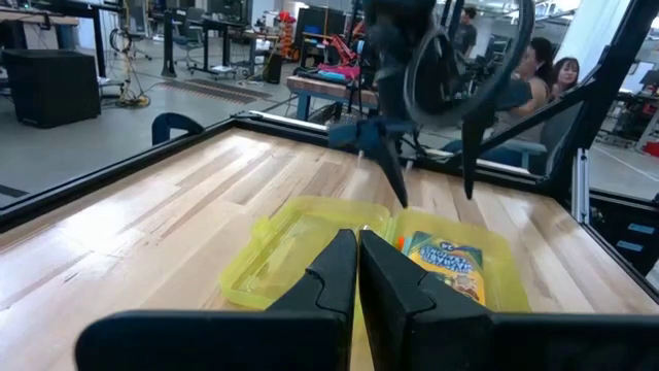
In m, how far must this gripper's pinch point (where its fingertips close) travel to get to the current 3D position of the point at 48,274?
0.331

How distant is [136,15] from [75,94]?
5.890 ft

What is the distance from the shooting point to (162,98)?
11.057ft

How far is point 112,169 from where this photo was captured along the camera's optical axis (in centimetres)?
46.2

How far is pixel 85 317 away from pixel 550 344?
0.333 metres

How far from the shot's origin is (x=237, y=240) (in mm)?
388

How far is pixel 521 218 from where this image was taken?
568 mm

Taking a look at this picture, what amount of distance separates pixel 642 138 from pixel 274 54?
14.498 feet

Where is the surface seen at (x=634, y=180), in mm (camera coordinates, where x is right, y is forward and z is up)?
(2720, 2961, 68)

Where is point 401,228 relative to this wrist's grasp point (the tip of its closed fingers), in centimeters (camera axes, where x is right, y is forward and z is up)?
(8.7, 35.9, -3.7)

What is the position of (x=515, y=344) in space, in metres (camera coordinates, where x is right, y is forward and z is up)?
(0.020, 0.035, -0.017)

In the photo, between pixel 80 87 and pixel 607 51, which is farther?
pixel 80 87

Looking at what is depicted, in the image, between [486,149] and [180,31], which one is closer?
[486,149]

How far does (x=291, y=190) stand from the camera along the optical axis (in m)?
0.524

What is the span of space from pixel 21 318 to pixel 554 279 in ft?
1.791

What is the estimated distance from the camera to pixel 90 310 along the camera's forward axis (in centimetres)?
27.3

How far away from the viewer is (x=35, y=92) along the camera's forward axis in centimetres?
231.8

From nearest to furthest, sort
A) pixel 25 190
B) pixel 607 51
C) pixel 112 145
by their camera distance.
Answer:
1. pixel 607 51
2. pixel 25 190
3. pixel 112 145

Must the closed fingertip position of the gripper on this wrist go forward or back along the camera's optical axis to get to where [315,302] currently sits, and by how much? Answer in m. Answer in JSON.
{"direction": "back", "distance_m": 0.049}

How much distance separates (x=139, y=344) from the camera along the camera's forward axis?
0.034 metres

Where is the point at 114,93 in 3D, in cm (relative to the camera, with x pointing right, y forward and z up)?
(-219.5, 333.8, 96.1)

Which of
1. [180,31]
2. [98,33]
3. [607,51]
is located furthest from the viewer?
[180,31]

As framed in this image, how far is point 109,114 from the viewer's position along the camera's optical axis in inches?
115.39

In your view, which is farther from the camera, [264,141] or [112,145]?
[112,145]

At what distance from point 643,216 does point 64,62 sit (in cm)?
325.6

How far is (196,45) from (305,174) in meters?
4.765

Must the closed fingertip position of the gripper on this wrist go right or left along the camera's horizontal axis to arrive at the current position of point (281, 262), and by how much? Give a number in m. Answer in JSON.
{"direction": "left", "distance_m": 0.066}
